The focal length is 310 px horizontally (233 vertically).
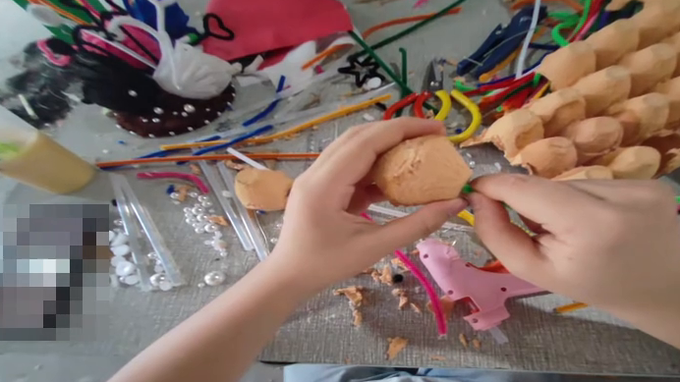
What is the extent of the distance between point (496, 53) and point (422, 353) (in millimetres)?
474

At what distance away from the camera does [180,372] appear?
18.1 cm

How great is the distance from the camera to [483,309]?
0.653 feet

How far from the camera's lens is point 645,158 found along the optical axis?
246mm

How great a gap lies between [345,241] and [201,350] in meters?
0.133

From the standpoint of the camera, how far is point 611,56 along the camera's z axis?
0.326m

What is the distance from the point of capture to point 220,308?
0.630 ft

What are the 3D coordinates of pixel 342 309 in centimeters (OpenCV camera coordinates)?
(0.2, 13.1, 24.3)

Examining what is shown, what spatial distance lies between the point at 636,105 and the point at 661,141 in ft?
0.200

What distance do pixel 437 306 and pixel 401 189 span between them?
5.27 inches

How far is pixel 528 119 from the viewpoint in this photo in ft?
0.963

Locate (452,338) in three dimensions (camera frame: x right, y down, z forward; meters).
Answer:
(0.087, 0.150, 0.205)

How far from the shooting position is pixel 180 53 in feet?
1.401

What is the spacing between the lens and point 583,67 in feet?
1.075

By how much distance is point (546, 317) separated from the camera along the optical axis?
20.3cm

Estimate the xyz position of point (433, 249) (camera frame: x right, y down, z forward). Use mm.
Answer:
(78, 62, 243)

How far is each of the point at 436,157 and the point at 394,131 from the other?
26mm

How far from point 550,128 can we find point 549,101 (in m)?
0.031
